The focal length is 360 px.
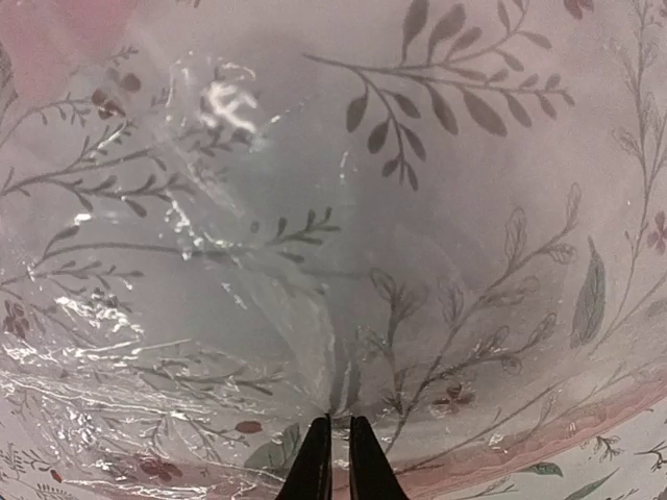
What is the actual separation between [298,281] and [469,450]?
82mm

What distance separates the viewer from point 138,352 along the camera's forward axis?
92 mm

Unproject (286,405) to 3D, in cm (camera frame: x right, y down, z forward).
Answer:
(-1.4, 4.6, 9.6)

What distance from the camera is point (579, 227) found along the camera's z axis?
0.270 feet

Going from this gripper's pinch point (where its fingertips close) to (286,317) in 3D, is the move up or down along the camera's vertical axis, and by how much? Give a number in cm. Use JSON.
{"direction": "up", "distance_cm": 3.5}

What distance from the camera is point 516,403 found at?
0.315 feet

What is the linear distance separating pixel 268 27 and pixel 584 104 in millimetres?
84

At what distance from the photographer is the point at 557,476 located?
0.11 m

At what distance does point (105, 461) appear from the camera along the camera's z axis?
107 mm

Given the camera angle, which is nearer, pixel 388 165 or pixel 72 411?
pixel 388 165

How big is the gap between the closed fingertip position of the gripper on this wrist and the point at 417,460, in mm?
33

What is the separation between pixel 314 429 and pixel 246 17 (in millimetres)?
104

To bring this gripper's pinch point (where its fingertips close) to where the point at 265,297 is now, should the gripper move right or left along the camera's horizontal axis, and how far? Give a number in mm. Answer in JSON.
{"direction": "left", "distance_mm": 19}

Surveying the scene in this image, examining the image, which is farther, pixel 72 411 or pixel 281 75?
pixel 72 411

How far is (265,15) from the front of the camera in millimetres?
71

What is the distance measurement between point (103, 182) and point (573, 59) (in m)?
0.13

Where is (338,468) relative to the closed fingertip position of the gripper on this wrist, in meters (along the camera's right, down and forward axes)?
(0.000, 0.021, 0.009)

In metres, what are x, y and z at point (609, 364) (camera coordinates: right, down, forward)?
(0.095, 0.040, 0.093)

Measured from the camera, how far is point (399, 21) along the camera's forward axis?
0.233ft

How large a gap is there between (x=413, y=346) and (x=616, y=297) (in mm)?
69

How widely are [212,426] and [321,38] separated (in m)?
0.11

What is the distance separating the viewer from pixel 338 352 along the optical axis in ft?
0.30

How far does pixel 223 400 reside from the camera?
0.10 metres

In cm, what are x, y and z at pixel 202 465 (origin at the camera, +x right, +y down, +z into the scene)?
(-4.7, 7.7, 10.3)
